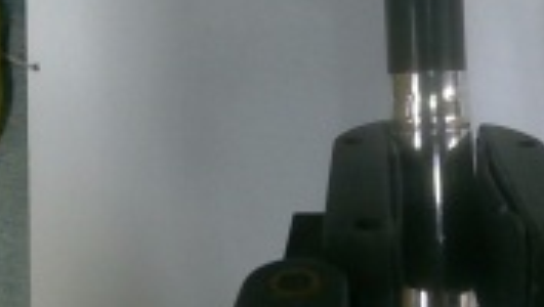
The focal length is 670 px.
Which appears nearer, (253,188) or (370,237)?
(370,237)

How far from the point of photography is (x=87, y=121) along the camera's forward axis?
171 mm

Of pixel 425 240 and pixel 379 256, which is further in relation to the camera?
pixel 425 240

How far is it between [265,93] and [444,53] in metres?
0.077

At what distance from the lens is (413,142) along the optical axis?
87 millimetres

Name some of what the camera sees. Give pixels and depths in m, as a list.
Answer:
- silver ferrule (431, 99): 0.086 m

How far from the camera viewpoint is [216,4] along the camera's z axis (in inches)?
6.41

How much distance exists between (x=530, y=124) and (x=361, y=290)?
9.5 centimetres

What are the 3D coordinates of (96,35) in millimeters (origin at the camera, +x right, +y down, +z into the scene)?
(-42, -29, 170)

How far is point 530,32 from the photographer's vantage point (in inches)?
5.67

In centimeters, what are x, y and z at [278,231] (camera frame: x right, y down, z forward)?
(0.2, 1.8, 15.9)

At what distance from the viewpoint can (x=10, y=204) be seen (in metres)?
0.242

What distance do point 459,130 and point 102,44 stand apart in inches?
4.27

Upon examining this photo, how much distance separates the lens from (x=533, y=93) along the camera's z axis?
0.144 meters

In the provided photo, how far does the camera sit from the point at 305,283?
0.207 ft

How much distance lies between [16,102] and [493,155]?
0.682 feet

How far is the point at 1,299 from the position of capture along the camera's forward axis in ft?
0.786

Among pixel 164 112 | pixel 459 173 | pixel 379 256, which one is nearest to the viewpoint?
pixel 379 256
